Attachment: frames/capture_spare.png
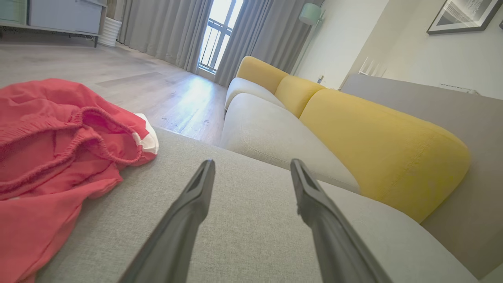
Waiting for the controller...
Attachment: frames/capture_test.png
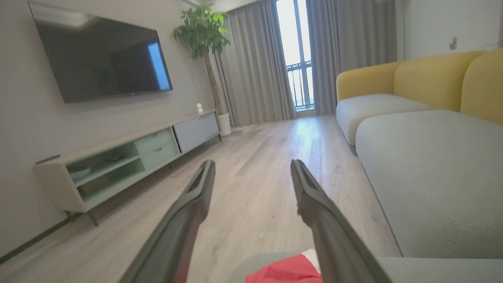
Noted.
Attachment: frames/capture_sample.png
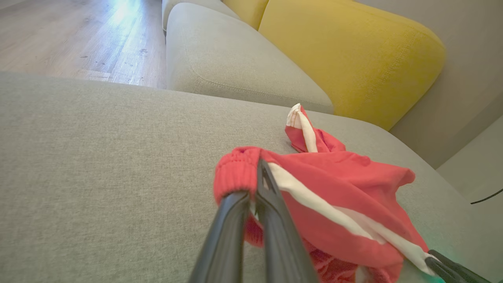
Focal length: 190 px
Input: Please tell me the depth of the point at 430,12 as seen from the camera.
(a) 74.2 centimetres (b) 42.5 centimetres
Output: a
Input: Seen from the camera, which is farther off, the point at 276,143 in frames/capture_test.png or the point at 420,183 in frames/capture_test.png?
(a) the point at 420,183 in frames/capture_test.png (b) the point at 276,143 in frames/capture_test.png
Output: b
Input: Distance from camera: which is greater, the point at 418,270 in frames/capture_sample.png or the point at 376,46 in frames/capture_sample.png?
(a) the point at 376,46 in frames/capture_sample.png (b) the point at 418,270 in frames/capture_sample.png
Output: a
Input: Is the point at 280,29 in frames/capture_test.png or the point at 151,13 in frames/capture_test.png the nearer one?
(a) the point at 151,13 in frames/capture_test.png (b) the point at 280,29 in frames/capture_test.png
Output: a
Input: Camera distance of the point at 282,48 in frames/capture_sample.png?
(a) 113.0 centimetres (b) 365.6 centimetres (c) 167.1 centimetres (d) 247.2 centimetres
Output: a
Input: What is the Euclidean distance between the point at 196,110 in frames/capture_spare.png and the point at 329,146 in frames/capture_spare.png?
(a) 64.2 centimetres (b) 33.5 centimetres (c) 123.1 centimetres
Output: c
